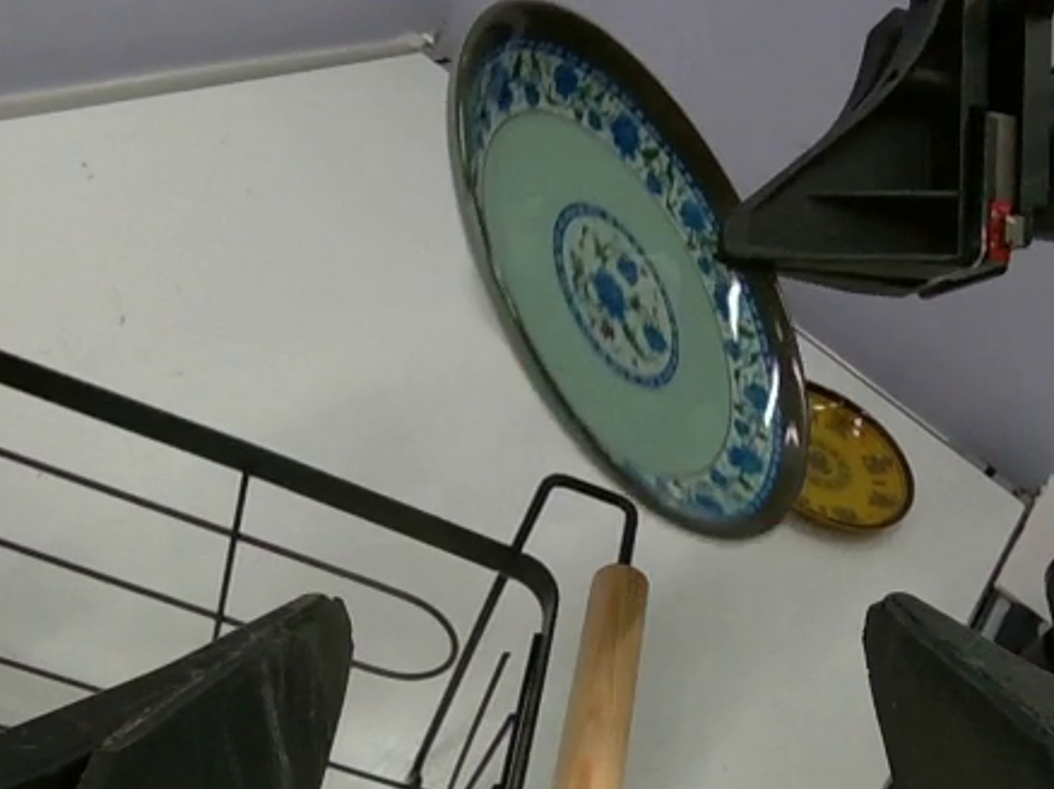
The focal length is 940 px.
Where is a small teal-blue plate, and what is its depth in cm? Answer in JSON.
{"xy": [595, 198], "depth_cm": 26.6}
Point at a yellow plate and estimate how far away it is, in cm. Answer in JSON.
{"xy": [857, 487], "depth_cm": 70.4}
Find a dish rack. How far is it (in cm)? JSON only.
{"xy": [34, 580], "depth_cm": 41.4}
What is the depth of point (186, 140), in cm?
67.3
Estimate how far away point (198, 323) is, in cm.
56.0
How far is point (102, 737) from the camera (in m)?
0.09
